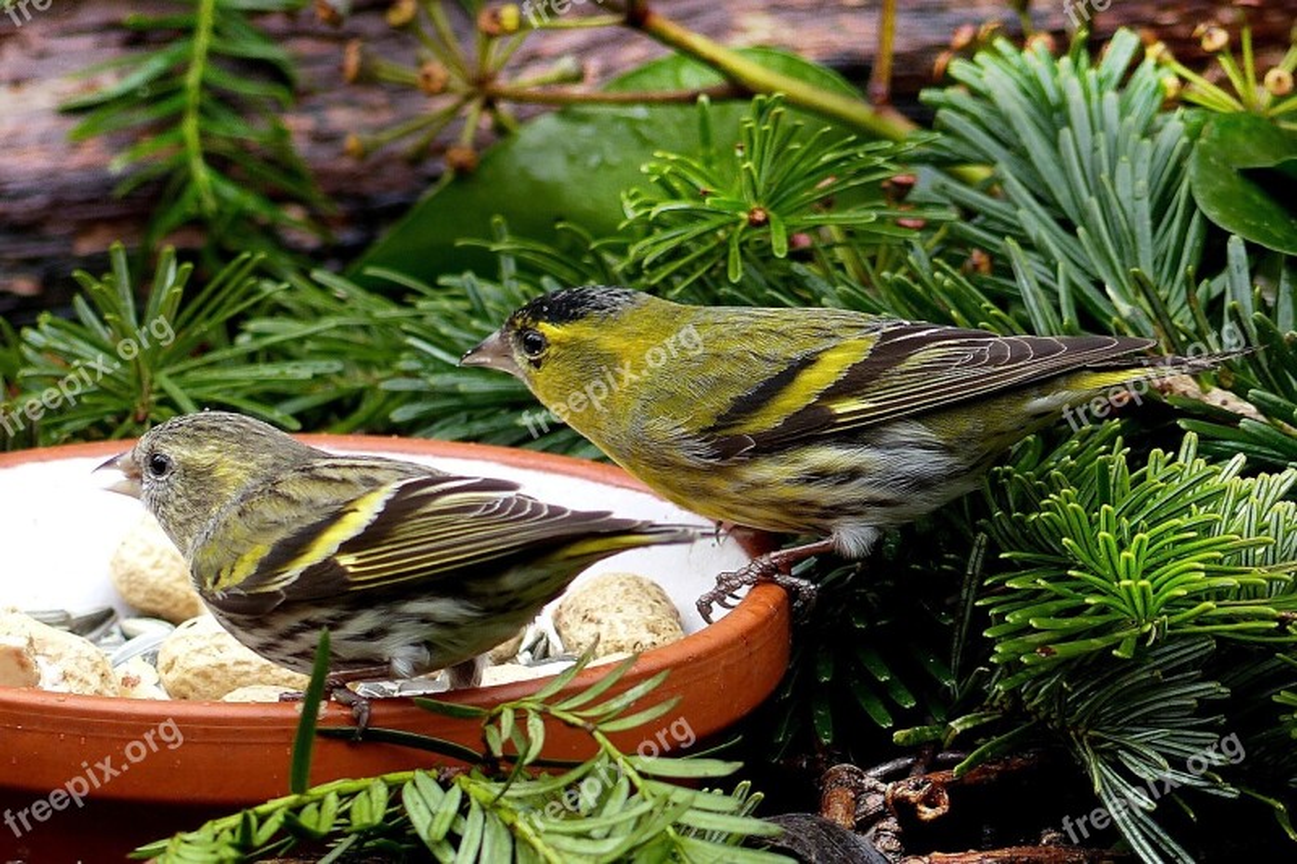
The green leaf at x=568, y=166 and the streaked bird at x=359, y=548: distance? No need to be exact. Write numbers in words.
Answer: fifteen centimetres
how far away is the streaked bird at x=359, y=548 from the camera in this shot
No need to be exact. Write numbers in words.
Answer: thirty-five centimetres
does the bird at x=798, y=409 exceed 20 centimetres in distance from the camera
(yes/no)
Answer: yes
For this image, determine the depth of the green leaf at x=568, y=166. No need to be exact. Write numbers in words.
Answer: forty-nine centimetres
Estimate the real-world distance between the spot at x=759, y=357 and the spot at x=300, y=506. No need to be exact. Write numbers in words.
Answer: nine centimetres
In this picture, how far from the camera is the spot at x=300, y=506? No need to be exact. Write numbers in words.
Answer: thirty-seven centimetres
